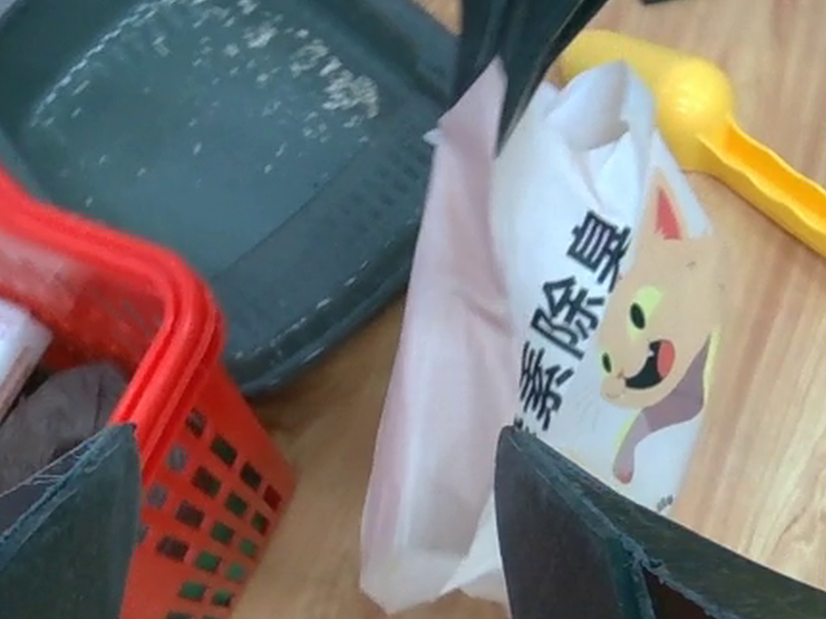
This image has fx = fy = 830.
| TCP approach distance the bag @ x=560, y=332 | 0.096 metres |
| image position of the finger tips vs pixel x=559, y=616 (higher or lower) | higher |
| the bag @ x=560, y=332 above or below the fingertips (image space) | above |
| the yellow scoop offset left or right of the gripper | 0.219 metres right |
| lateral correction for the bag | 0.079 metres right |
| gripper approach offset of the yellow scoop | 0.294 metres |
